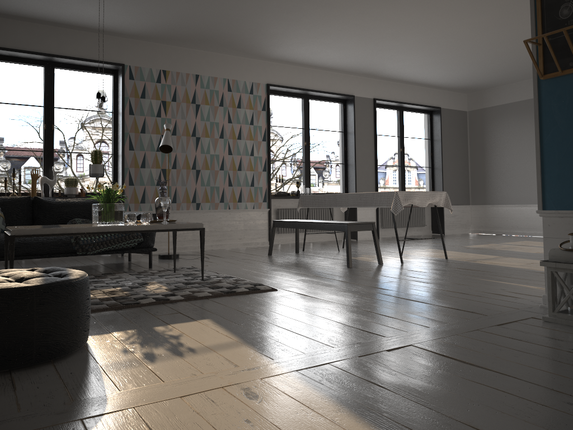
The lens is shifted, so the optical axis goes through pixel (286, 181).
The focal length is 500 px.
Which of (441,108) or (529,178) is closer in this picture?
(529,178)

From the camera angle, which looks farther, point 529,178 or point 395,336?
point 529,178

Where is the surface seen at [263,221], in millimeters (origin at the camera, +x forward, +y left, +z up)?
(7891, 370, -651)

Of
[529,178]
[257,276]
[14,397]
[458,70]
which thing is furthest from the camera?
[529,178]

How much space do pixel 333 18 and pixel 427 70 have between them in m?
3.19

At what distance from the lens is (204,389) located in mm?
1747

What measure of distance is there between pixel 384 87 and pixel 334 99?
111cm

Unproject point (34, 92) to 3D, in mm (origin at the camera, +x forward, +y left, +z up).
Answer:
(34195, 17373, 6147)

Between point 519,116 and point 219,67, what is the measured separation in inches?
235

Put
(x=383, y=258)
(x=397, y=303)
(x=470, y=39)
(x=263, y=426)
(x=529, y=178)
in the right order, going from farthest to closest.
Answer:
(x=529, y=178) > (x=470, y=39) > (x=383, y=258) > (x=397, y=303) > (x=263, y=426)

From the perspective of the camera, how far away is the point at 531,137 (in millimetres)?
9463

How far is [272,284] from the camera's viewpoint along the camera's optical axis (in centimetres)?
407

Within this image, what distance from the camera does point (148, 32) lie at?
666 centimetres

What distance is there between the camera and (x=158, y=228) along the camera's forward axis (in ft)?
13.1

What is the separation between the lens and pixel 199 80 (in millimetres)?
7435

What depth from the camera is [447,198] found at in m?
5.75

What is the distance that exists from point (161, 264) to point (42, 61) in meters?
3.20

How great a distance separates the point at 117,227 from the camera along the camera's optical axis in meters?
3.84

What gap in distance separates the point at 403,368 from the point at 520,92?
9.08 meters

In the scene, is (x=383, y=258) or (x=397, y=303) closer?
(x=397, y=303)

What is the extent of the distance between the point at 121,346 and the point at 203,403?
2.75ft

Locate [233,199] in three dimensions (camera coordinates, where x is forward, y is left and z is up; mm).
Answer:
(7635, 824, -276)

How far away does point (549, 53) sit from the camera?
120 inches
